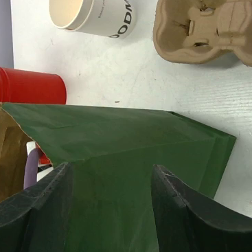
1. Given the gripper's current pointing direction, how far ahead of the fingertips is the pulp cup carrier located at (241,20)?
Around 7.9 inches forward.
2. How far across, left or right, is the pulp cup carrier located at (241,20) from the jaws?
It's 5.5 inches right.
